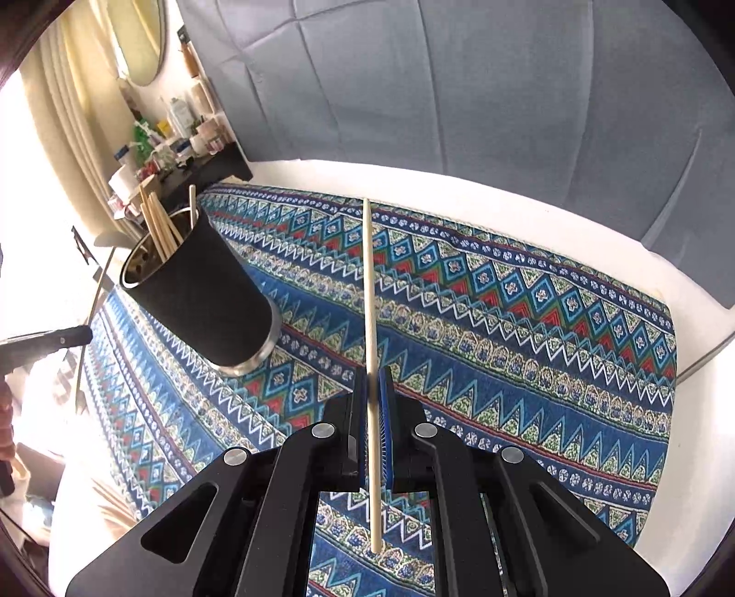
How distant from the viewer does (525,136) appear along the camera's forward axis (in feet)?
0.912

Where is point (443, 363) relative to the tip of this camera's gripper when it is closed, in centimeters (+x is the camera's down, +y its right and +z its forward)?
(1.9, 7.3, 13.2)

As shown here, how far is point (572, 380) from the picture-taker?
0.217m

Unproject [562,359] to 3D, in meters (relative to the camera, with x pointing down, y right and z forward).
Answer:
(0.054, 0.196, 0.229)

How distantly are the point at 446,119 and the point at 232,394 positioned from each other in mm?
454

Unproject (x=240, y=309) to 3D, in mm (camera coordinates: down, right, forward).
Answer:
(4, -124, 260)

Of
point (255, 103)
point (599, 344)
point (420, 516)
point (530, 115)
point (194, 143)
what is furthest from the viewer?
point (194, 143)

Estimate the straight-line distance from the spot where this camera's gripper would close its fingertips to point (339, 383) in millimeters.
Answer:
151

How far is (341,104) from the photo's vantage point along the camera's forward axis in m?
0.397

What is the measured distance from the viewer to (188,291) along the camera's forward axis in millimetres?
204

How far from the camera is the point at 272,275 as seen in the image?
37.9cm

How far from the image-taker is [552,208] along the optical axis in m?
0.336

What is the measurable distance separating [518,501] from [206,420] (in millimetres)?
327

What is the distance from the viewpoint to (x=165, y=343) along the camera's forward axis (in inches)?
13.93

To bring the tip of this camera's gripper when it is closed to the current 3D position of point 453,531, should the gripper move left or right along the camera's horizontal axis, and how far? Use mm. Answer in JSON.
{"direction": "right", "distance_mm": 17}

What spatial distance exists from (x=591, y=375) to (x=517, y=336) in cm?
9.5

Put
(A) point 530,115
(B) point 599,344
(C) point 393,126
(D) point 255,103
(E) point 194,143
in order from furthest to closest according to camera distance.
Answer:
(E) point 194,143, (D) point 255,103, (C) point 393,126, (A) point 530,115, (B) point 599,344

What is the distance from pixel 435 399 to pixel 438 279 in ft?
0.449

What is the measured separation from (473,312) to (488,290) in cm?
3.6

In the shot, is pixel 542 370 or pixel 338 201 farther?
pixel 338 201

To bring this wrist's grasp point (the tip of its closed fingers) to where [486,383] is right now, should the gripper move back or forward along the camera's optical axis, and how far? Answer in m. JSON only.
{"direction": "forward", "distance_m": 0.111}

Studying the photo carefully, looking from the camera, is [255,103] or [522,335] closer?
[522,335]

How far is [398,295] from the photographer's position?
0.315 metres

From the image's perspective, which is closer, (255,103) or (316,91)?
(316,91)

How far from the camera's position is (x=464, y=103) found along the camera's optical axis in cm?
29.0

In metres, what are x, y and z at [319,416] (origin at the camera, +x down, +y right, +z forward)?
(0.107, -0.045, 0.256)

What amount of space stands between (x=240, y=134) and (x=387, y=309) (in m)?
0.662
